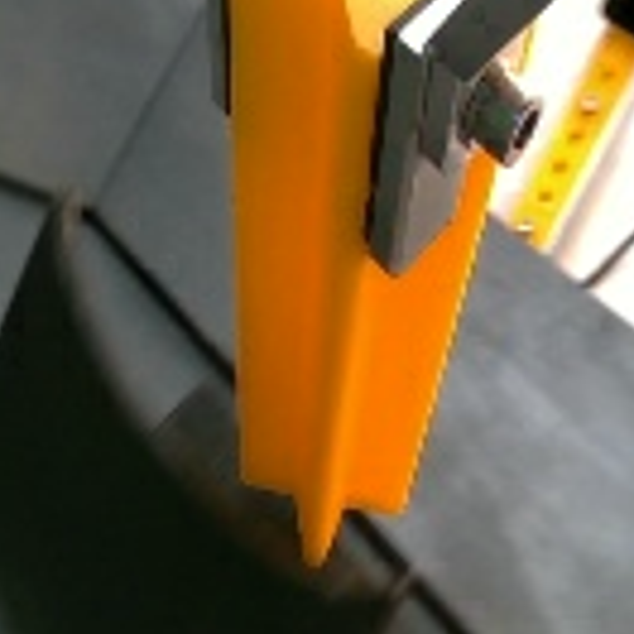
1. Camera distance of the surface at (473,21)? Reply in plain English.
Roughly 105 millimeters from the viewpoint.
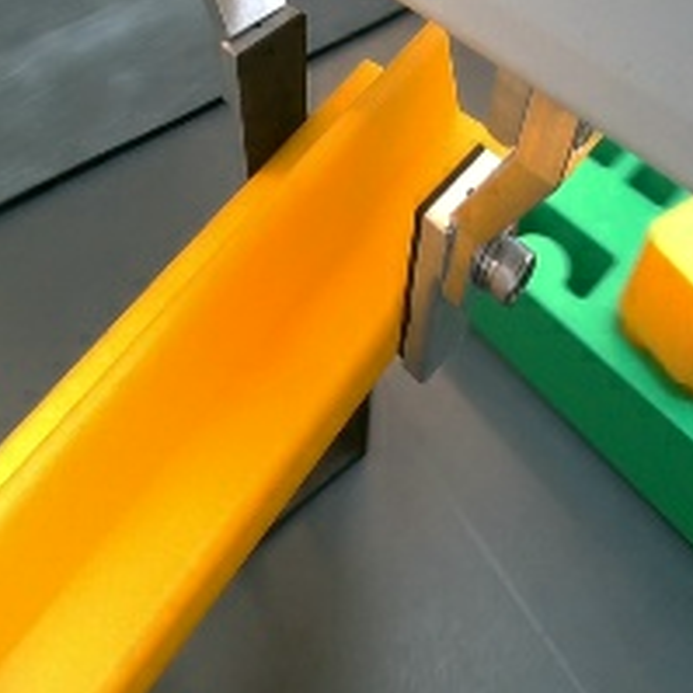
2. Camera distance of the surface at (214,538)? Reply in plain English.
Roughly 119 millimeters from the viewpoint.
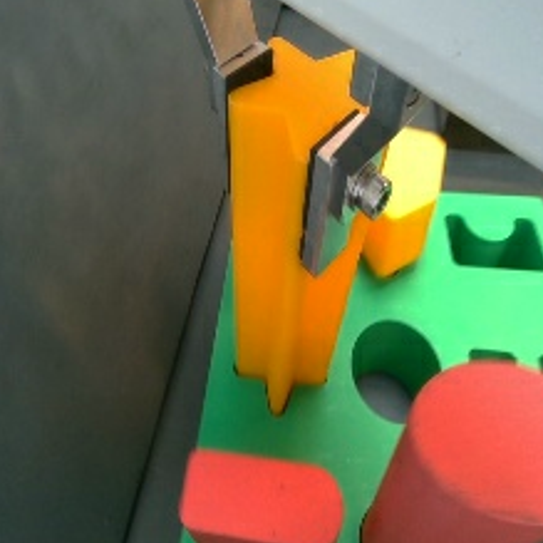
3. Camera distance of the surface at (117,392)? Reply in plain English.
Roughly 245 millimeters from the viewpoint.
